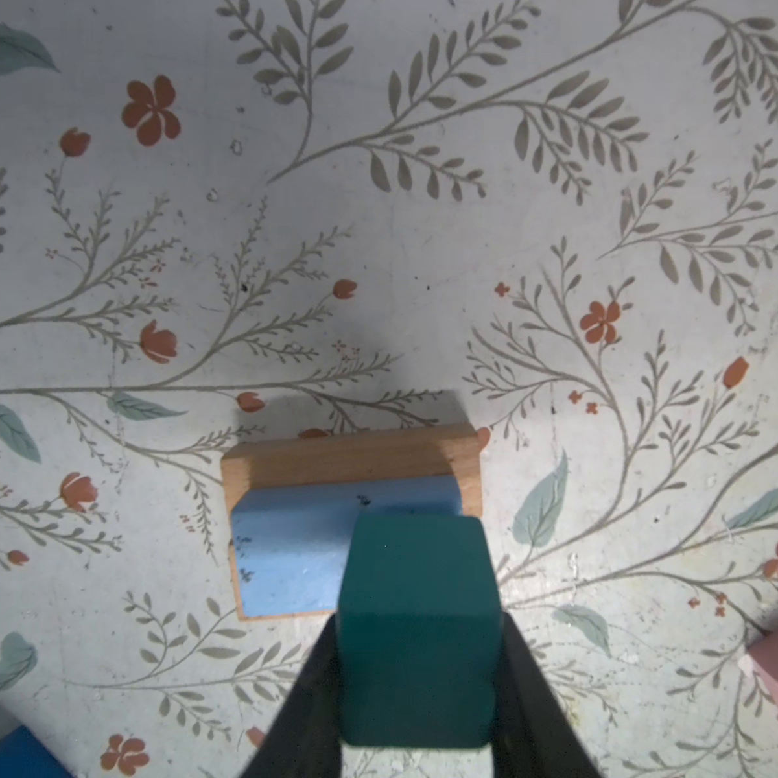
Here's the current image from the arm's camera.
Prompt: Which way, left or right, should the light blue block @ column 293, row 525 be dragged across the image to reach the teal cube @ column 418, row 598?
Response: right

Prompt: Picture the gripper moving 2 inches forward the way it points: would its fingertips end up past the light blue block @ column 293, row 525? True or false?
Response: true

